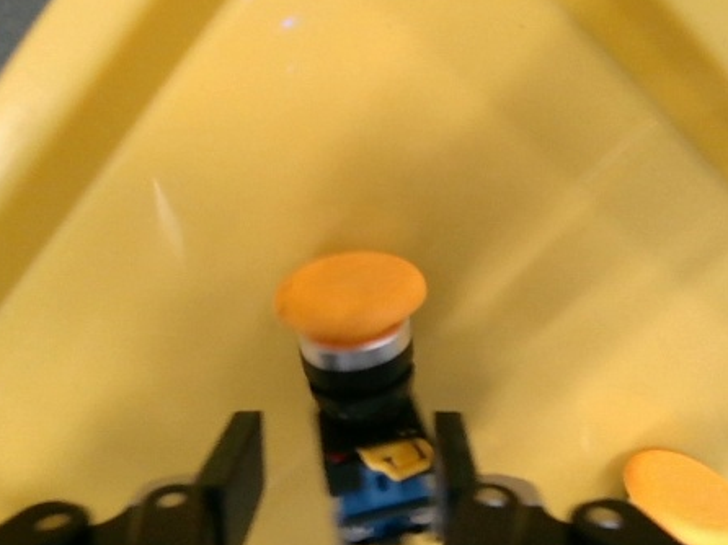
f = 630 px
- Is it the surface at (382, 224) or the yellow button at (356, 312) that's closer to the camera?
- The yellow button at (356, 312)
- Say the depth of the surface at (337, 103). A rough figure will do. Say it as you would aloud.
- One hundred fifty-eight millimetres
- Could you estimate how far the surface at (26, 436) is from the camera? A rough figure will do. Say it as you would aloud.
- One hundred eighty-seven millimetres
